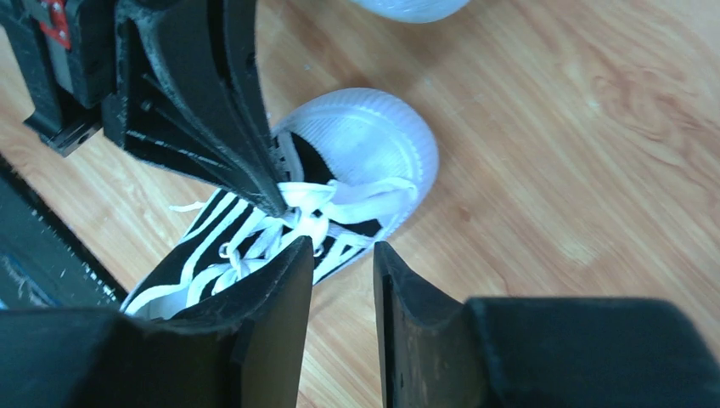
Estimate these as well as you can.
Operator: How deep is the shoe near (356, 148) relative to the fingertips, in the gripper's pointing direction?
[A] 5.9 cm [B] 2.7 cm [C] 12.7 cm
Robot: A
